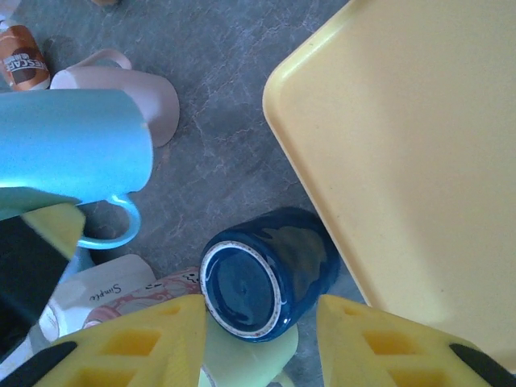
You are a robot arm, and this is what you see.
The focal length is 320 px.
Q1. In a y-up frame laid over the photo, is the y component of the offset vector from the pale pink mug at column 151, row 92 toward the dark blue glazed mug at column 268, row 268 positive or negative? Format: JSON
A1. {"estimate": "negative"}

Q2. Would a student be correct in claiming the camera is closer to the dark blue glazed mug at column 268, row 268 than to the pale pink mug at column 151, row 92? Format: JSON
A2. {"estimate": "yes"}

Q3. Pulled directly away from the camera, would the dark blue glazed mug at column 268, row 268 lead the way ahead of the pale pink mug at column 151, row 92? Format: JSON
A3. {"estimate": "no"}

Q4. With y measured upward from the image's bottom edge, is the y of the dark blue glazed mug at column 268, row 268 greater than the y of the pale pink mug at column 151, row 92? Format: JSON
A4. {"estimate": "no"}

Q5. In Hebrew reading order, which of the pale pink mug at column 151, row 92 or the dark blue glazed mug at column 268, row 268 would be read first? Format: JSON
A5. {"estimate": "the dark blue glazed mug"}

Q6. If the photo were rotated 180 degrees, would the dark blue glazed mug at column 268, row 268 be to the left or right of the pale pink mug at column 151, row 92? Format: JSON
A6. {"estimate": "left"}

